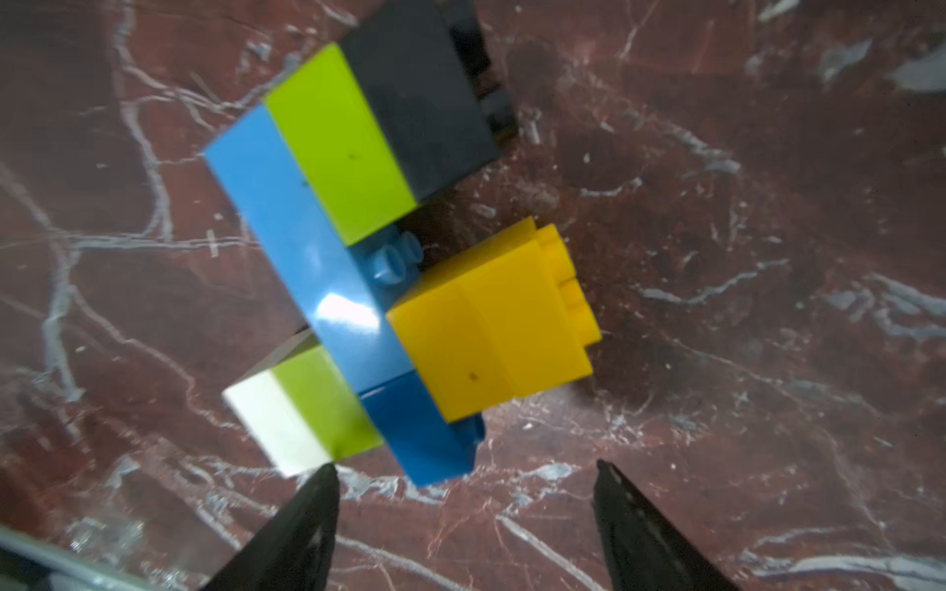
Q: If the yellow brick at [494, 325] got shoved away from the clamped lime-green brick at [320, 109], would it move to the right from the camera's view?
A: yes
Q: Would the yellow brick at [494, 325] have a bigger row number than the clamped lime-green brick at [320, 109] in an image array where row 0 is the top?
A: yes
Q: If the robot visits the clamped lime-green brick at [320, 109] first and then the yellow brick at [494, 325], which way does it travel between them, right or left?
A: right
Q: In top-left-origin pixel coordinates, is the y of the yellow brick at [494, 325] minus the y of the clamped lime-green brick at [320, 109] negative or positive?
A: positive
